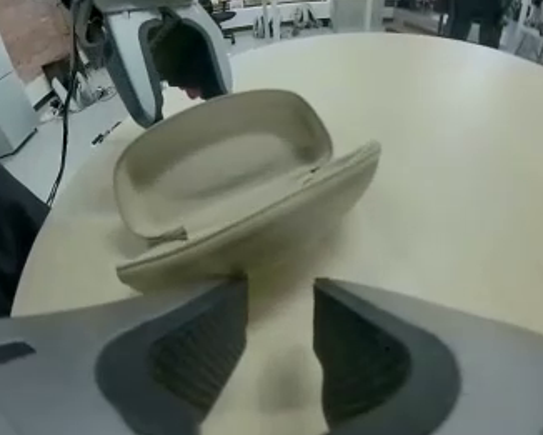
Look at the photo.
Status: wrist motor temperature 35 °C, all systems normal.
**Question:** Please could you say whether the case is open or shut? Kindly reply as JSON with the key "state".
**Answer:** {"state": "open"}

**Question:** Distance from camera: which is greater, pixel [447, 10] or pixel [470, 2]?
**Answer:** pixel [447, 10]

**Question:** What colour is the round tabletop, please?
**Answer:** Pale cream-yellow

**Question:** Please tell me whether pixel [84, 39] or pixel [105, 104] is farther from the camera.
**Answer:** pixel [105, 104]

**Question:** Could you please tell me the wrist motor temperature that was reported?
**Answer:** 35 °C

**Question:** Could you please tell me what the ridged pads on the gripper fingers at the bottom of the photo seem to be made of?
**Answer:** Dark rubber or soft plastic

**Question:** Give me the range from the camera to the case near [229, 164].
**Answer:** 19.0 centimeters

